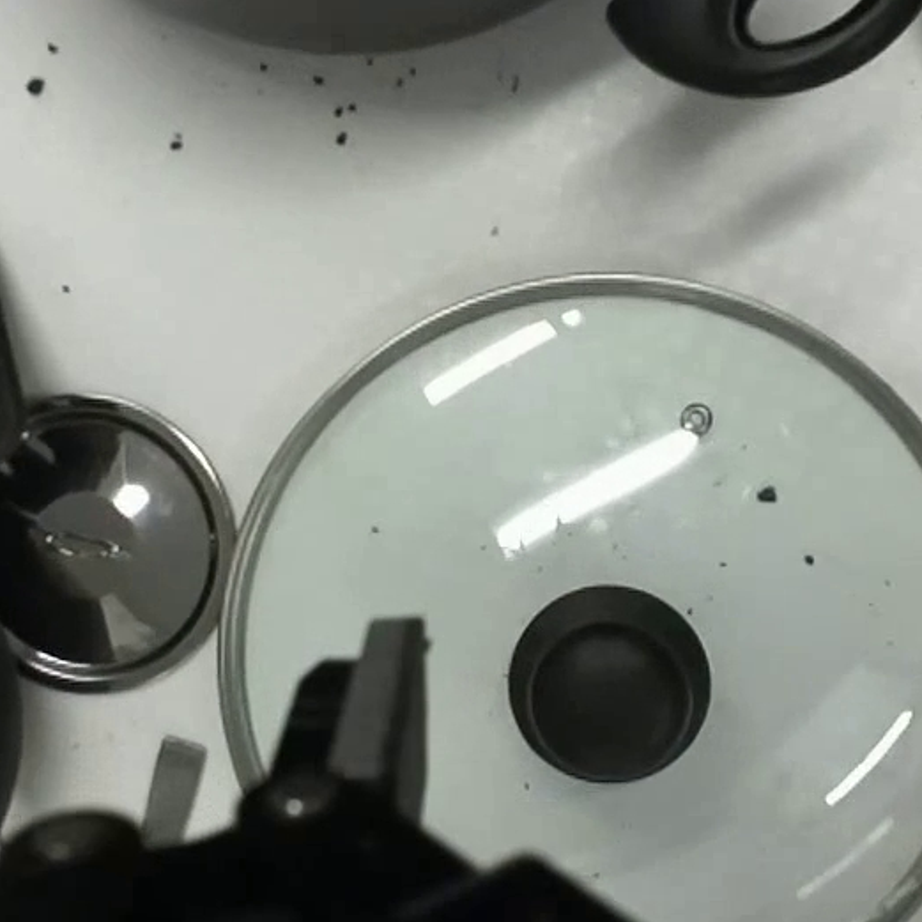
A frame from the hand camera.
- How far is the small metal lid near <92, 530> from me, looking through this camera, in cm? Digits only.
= 44.0
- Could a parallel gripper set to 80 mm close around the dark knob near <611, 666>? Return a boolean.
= True
